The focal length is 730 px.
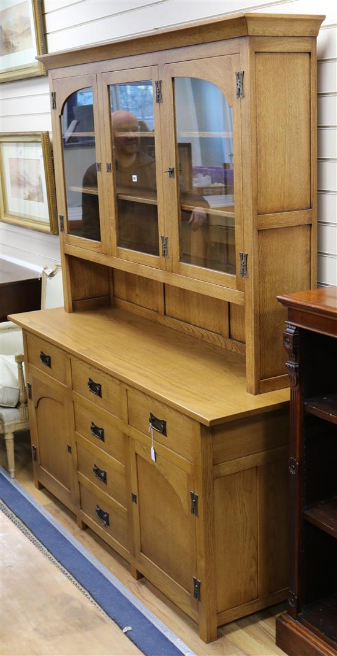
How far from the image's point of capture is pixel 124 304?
12.1 ft

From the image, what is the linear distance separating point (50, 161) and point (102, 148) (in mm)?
1324

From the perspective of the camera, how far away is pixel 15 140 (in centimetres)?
468

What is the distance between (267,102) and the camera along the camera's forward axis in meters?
2.28

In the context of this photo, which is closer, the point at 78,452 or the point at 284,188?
the point at 284,188

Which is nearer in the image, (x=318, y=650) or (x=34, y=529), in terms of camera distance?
(x=318, y=650)

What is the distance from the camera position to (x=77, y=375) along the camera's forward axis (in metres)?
3.17

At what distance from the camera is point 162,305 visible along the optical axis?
337 cm

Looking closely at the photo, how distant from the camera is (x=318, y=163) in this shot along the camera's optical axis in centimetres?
251

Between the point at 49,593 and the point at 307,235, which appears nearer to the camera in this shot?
the point at 49,593

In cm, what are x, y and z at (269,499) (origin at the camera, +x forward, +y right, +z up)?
(259, 36, -61)

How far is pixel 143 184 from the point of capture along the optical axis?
286 cm

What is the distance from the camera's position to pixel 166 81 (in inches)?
102

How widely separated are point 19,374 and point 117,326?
708 mm

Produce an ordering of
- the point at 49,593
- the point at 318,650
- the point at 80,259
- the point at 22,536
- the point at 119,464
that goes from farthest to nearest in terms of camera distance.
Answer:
the point at 80,259 → the point at 119,464 → the point at 318,650 → the point at 22,536 → the point at 49,593

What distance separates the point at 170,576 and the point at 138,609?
0.19 m

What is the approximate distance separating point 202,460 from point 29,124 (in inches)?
115

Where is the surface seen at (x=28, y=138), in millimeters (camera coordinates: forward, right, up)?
(4480, -863, 1167)

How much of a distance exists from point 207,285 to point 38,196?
90.8 inches

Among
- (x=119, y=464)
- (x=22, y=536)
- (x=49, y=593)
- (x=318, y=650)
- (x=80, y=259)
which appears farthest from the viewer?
(x=80, y=259)

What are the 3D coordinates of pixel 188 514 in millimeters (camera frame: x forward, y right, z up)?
(2533, 69, -649)

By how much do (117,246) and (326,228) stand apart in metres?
0.97

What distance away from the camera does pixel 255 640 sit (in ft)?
8.45
